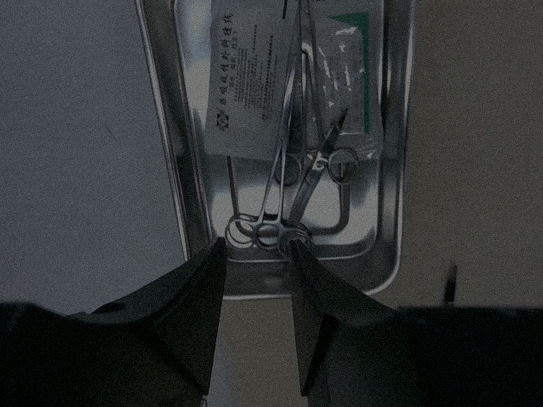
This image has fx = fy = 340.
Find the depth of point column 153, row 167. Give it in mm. 270 millimetres.
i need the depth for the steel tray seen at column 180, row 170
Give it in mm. 232 millimetres.
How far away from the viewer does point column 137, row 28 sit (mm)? 233 millimetres.
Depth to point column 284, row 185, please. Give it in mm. 262 millimetres.
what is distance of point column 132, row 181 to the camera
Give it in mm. 276 millimetres.
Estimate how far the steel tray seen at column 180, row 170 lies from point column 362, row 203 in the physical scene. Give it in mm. 142 millimetres.
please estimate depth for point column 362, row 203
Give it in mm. 265 millimetres.
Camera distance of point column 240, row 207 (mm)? 275 millimetres.
